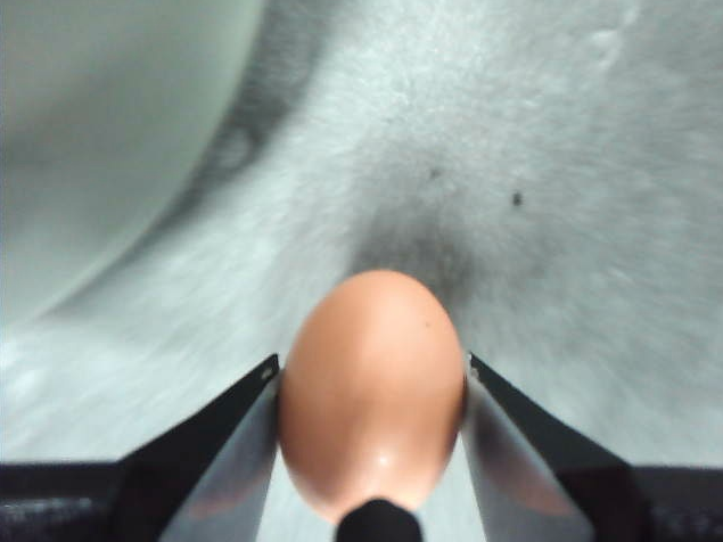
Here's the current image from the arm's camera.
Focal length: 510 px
which of pixel x=454, y=66 and pixel x=368, y=371 does the camera see from farther away
A) pixel x=454, y=66
B) pixel x=368, y=371
Answer:
A)
which one is more distant pixel x=536, y=457 or pixel x=266, y=189
A) pixel x=266, y=189
B) pixel x=536, y=457
Answer:
A)
Tell me the distance from the viewpoint to the egg located at x=372, y=395.
A) 3.9 in
B) 7.7 in
Answer:
A)
Which is nearer in depth, pixel x=558, y=483 or pixel x=666, y=354?
A) pixel x=558, y=483
B) pixel x=666, y=354
Answer:
A)
i need the depth for pixel x=206, y=306
A) 6.4 in
B) 13.7 in
Answer:
A)
what is distance between the egg located at x=372, y=395 and pixel x=206, y=306
A) 12.1 in
B) 6.2 in
C) 3.2 in
Answer:
C)
